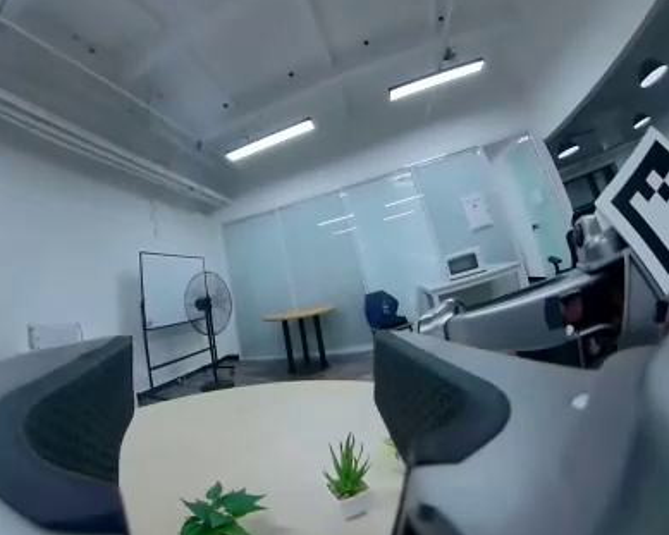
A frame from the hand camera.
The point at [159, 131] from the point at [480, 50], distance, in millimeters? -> 4721 mm
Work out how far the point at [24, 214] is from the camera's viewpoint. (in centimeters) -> 118.8 cm
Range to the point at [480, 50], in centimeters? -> 294.9 cm
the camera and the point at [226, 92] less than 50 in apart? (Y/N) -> N
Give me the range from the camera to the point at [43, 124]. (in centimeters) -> 103.8 cm
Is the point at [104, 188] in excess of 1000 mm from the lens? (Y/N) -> Y
